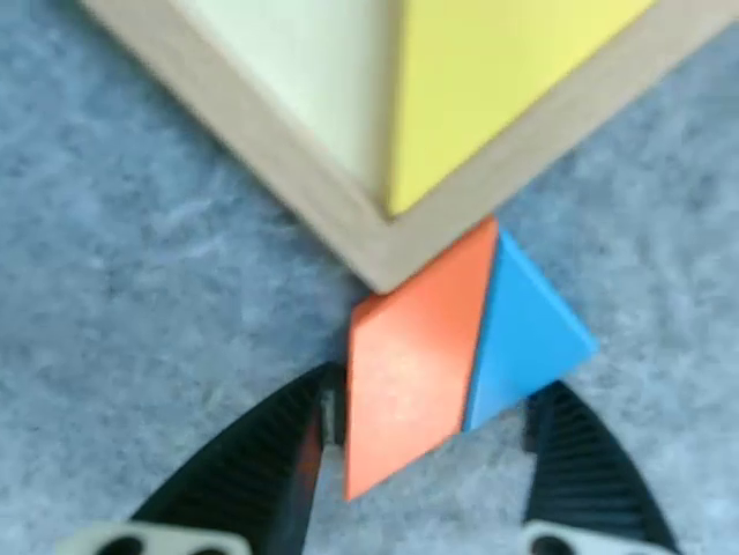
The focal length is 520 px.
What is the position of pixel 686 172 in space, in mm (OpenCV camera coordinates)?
(53, -18, 91)

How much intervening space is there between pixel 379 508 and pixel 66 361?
0.080m

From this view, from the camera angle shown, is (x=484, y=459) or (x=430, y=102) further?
(x=484, y=459)

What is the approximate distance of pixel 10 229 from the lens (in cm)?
10.1

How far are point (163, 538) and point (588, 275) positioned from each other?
83 millimetres

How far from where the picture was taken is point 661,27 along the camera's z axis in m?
0.073

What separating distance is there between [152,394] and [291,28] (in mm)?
83

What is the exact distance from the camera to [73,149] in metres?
0.093

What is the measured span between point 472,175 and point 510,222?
1.7 cm

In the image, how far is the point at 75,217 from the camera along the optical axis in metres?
0.099

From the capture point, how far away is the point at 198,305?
106mm

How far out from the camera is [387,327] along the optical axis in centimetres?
9.8

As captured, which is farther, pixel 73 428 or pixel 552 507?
pixel 73 428

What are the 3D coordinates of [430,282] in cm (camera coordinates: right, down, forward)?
(0.9, 0.1, 9.5)

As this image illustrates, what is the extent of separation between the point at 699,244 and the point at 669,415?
0.130ft

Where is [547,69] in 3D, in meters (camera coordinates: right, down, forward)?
(0.024, -0.030, 0.076)

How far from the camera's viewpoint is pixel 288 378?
114mm

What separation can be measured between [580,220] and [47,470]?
0.136m

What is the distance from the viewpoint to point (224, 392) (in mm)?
116

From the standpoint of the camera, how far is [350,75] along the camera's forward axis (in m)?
0.082

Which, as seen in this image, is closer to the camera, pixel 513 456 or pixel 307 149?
pixel 307 149
